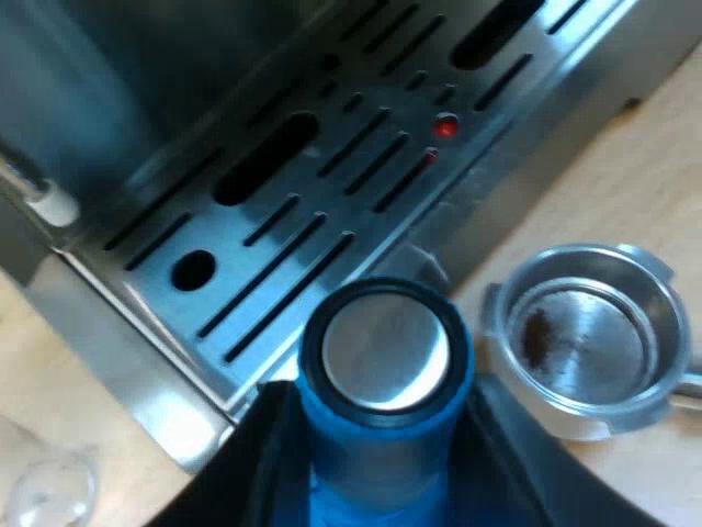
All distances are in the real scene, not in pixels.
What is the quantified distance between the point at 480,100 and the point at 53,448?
221mm

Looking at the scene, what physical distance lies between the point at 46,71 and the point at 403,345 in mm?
202

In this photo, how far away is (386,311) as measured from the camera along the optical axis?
9.5 centimetres

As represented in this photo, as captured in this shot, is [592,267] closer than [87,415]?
Yes

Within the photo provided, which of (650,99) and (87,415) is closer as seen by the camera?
(87,415)

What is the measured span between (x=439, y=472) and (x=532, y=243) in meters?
0.205

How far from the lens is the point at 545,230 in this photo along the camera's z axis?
0.989 ft

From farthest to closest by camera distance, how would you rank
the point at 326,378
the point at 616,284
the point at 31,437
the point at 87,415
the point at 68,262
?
1. the point at 87,415
2. the point at 68,262
3. the point at 31,437
4. the point at 616,284
5. the point at 326,378

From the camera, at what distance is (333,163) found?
274 mm

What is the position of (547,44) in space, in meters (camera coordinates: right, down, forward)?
(0.078, -0.098, 0.279)

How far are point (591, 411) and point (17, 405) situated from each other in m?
0.254

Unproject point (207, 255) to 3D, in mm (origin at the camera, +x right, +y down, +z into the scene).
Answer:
(-60, -10, 262)

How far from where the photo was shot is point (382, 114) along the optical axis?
0.922ft

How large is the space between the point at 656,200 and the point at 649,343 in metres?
0.107

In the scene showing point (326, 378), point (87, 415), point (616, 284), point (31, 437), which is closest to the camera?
point (326, 378)

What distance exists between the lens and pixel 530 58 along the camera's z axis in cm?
27.8

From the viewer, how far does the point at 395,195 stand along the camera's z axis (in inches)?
10.19

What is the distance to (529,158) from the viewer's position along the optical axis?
266mm

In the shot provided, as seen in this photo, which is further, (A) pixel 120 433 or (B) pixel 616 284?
(A) pixel 120 433

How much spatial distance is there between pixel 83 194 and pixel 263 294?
91 mm

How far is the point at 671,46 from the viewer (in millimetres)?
303

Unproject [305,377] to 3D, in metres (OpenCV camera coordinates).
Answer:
(-0.007, 0.013, 0.090)

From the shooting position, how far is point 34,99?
0.238 m
